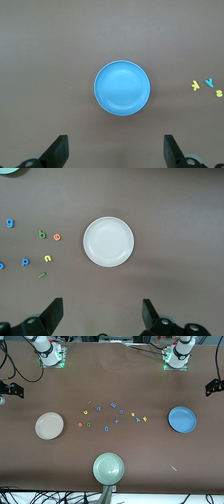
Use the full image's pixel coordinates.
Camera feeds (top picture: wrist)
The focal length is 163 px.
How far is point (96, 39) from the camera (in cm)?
57.9
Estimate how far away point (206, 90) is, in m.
0.585
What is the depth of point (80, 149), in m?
0.635
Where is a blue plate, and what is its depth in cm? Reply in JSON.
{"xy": [121, 87], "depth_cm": 59.2}
